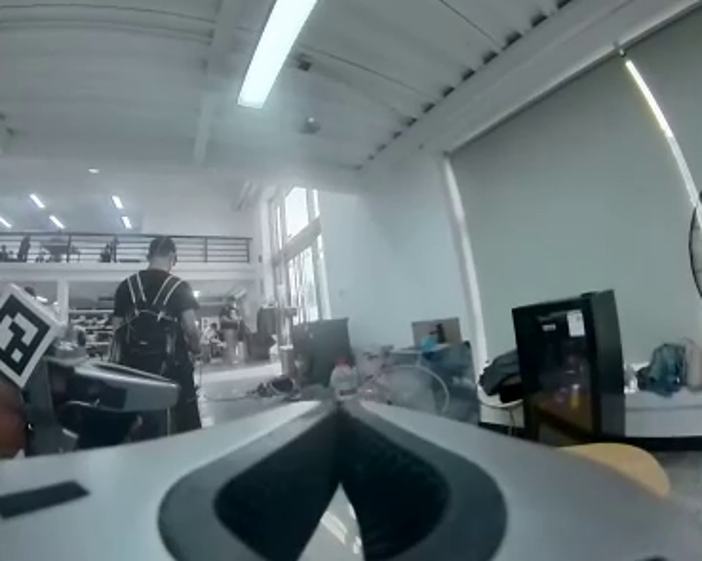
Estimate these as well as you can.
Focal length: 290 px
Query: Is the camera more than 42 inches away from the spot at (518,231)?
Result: yes
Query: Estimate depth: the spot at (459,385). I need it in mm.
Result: 2184 millimeters
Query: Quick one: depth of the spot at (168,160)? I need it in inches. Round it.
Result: 89 inches
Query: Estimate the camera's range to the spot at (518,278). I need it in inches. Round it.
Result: 85 inches
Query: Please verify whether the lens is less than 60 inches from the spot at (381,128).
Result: no
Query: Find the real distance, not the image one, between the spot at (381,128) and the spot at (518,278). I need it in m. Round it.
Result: 1.98 meters
